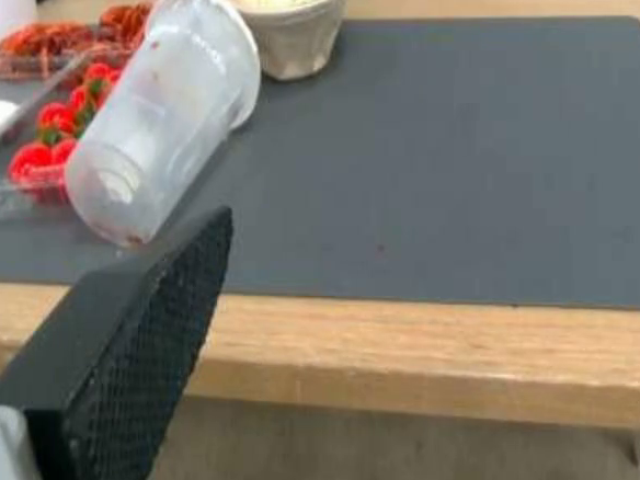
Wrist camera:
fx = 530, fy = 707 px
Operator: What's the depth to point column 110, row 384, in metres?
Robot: 0.075 m
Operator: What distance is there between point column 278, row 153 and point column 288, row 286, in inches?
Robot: 4.8 in
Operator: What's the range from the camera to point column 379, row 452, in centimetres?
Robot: 109.6 cm
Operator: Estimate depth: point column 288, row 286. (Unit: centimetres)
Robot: 28.3 cm
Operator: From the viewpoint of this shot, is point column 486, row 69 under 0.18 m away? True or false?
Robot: false
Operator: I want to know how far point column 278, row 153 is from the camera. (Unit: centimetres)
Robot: 38.8 cm
